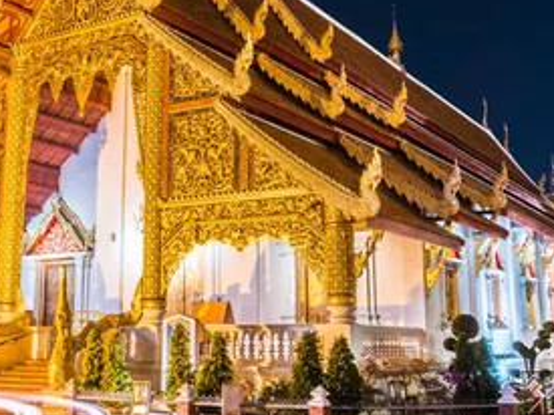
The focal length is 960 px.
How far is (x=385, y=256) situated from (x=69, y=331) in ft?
19.5

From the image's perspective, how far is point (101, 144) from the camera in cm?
2121

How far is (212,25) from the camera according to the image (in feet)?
56.8

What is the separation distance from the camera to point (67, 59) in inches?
678

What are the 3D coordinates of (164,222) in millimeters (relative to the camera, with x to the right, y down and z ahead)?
(-1797, 239, 15254)

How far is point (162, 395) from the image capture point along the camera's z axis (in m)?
14.1

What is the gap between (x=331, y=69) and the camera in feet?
68.7

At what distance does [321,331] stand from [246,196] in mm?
2362

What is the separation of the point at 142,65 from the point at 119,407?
19.3 ft

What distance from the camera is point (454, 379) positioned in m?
13.2

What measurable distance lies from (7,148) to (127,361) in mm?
5126

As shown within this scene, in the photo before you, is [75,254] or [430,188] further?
[75,254]

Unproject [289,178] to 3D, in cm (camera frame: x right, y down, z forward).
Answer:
(17, -43, 1397)

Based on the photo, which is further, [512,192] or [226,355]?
[512,192]

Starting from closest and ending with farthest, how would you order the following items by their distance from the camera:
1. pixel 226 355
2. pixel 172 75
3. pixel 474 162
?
pixel 226 355 → pixel 172 75 → pixel 474 162

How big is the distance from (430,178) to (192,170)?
596 centimetres

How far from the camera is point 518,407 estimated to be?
13.2 meters

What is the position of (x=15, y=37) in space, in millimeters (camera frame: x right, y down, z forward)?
(-5132, -3329, 18341)

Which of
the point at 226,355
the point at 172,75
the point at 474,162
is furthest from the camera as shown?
the point at 474,162

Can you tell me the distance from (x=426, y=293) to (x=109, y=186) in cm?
739

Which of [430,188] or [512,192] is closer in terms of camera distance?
[430,188]

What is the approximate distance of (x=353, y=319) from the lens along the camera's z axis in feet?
43.9

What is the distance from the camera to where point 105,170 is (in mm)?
20903
